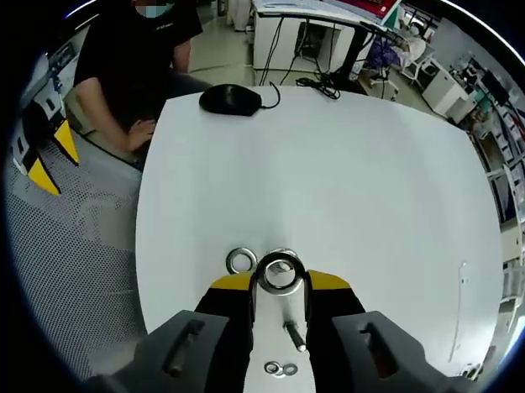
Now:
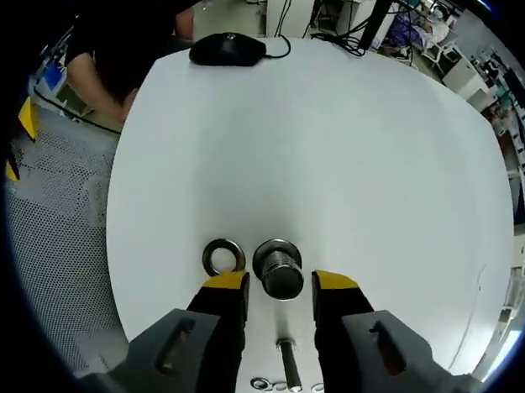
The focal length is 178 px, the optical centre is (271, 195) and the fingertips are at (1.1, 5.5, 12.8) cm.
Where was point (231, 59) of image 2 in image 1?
[233, 109]
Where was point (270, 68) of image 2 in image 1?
[265, 117]
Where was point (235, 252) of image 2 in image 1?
[250, 257]
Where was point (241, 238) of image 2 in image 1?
[254, 247]
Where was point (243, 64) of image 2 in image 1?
[243, 113]
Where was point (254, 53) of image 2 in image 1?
[251, 103]
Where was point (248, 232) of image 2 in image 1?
[258, 242]
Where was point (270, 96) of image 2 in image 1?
[267, 142]
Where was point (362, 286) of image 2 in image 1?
[353, 287]
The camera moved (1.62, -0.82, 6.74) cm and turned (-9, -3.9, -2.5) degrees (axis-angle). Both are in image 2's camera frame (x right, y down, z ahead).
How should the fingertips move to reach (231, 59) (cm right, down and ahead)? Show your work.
Same point in image 1: (233, 109)
Lens distortion: too large to triangulate
Estimated depth ≈ 17.7 cm
Right of the camera ≈ -5.3 cm
Down from the camera ≈ -17.7 cm
From the fingertips = (right, down, depth) − fingertips = (-5.3, -17.7, 17.7) − (1.1, 5.5, 12.8) = (-6.4, -23.2, 4.9) cm
Between the fingers? no
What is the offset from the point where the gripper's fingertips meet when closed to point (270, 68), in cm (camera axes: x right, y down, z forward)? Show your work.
Same point in image 1: (265, 117)
Lens distortion: too large to triangulate
Estimated depth ≈ 19.1 cm
Right of the camera ≈ -0.2 cm
Down from the camera ≈ -16.7 cm
From the fingertips = (right, down, depth) − fingertips = (-0.2, -16.7, 19.1) − (1.1, 5.5, 12.8) = (-1.3, -22.2, 6.3) cm
Between the fingers? no
